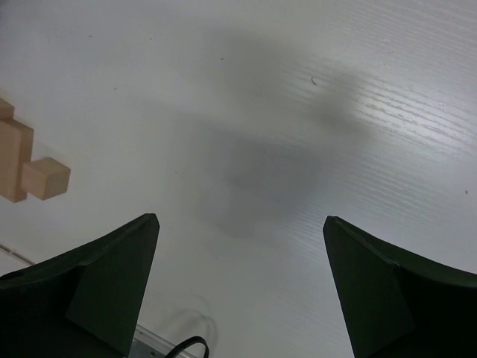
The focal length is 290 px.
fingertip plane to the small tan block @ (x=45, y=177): 11.2 cm.
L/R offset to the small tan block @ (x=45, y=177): 19.1 cm left.
